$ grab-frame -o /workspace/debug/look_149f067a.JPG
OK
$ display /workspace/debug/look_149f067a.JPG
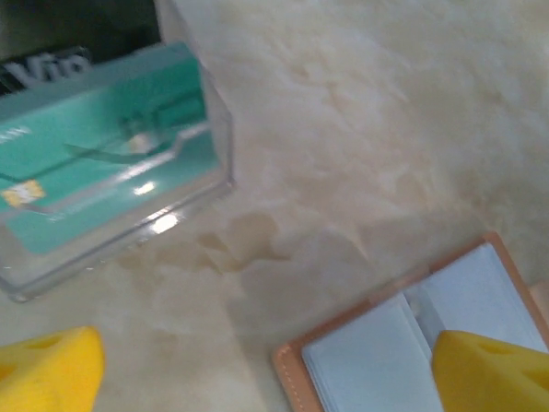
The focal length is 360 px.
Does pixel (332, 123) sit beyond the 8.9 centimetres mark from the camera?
yes
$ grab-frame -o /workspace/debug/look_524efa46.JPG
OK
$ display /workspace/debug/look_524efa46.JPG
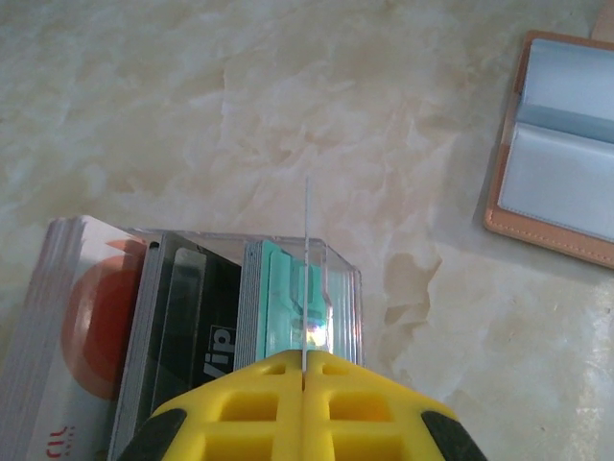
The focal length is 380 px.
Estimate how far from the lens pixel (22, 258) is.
22.5 centimetres
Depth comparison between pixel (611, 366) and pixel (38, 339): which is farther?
pixel (611, 366)
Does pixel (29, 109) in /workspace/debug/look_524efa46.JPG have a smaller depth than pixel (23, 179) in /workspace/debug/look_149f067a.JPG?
no
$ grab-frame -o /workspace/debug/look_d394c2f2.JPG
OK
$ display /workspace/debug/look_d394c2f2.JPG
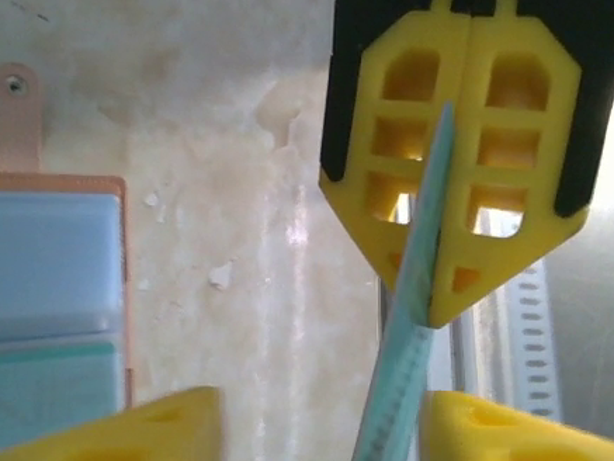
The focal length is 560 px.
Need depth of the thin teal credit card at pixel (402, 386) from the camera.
10.6 centimetres
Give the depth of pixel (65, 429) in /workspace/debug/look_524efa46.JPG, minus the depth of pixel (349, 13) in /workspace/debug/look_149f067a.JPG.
-12.8 centimetres
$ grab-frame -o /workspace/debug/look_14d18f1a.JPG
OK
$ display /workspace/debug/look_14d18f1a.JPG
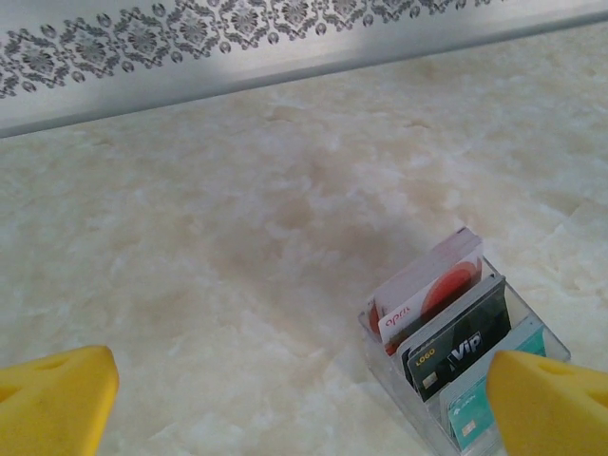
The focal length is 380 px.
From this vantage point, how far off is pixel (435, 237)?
34.4 centimetres
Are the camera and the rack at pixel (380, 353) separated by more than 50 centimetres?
no
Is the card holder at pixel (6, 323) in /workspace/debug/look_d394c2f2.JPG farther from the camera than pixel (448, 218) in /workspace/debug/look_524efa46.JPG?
yes
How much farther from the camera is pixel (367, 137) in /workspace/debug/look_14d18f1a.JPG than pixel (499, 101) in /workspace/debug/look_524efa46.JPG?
17.5 centimetres
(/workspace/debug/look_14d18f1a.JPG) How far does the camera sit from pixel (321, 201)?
37.6 centimetres
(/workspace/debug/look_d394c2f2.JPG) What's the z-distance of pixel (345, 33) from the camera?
10.5 centimetres
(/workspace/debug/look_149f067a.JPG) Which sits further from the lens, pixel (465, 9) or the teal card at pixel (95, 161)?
pixel (465, 9)
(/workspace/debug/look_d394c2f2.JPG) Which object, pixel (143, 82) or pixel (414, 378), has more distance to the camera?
pixel (143, 82)
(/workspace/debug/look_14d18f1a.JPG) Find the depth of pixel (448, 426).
23.3 centimetres
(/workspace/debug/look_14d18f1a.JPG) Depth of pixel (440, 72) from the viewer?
46.1 centimetres
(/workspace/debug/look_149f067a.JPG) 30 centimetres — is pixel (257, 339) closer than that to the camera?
yes
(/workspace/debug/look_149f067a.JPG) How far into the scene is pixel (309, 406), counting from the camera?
15.9 centimetres
